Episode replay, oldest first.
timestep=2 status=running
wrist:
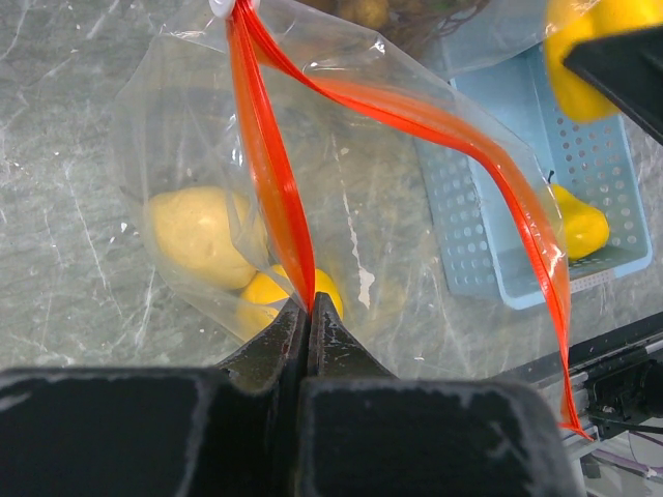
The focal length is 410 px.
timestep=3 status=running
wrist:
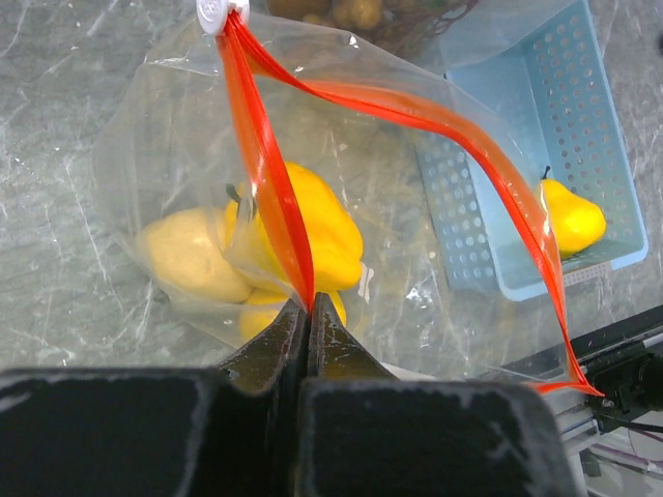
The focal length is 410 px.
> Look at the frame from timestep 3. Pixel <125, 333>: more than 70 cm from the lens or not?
No.
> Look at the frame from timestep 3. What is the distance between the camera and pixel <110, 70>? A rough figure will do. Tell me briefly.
That's 32 cm.
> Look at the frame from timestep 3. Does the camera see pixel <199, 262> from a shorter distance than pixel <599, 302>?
Yes.
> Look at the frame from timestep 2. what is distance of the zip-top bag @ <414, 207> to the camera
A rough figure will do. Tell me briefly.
The depth is 41 cm.
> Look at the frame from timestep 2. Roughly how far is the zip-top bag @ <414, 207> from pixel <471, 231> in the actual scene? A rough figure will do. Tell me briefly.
roughly 7 cm
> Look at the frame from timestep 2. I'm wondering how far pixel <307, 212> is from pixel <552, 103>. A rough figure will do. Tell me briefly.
Somewhere around 34 cm.
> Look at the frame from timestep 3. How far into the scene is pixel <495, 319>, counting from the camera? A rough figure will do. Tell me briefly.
Pixel <495, 319> sits about 44 cm away.
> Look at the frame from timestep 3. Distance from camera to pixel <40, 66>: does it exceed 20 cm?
Yes.
